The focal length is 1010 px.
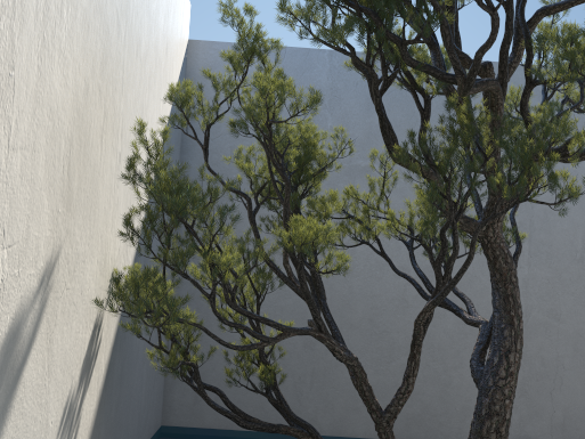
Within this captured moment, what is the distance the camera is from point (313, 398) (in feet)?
23.3

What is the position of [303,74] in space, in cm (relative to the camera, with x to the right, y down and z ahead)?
(8, -103, 728)

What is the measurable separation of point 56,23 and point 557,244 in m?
4.93

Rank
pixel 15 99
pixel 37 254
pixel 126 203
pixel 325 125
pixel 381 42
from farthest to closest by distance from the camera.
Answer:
1. pixel 325 125
2. pixel 126 203
3. pixel 381 42
4. pixel 37 254
5. pixel 15 99

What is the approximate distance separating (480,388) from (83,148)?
1.89 metres

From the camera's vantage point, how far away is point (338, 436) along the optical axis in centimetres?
709

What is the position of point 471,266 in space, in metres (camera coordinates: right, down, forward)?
(1.28, 0.34, 7.20)

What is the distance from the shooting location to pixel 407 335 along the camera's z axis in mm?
7155

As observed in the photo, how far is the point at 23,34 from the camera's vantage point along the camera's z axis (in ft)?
8.99

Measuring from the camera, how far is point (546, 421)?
713cm

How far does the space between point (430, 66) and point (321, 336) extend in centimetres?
110

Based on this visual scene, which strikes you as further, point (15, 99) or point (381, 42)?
point (381, 42)

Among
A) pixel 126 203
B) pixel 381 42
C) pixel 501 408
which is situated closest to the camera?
pixel 381 42

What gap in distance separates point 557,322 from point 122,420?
3478mm

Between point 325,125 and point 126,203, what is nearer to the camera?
point 126,203

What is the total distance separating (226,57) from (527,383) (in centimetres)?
385

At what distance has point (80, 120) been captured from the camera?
357cm

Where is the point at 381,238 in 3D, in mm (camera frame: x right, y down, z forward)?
(635, 140, 7201)

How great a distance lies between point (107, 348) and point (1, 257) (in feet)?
6.23

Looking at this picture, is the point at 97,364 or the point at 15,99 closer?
the point at 15,99

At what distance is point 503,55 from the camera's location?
378 cm

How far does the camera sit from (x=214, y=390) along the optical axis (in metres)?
4.32

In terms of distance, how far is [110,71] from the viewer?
4119 millimetres
